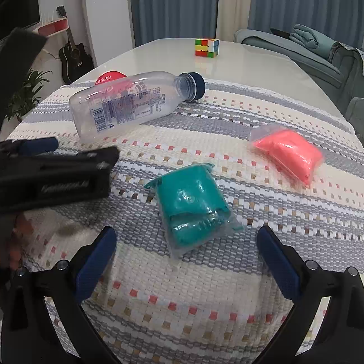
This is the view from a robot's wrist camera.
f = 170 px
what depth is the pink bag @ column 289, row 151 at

roughly 12.4 centimeters

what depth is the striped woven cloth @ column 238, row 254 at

roughly 10.3 centimeters

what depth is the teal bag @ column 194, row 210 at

roughly 9.6 centimeters

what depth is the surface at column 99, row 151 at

roughly 12.7 centimeters

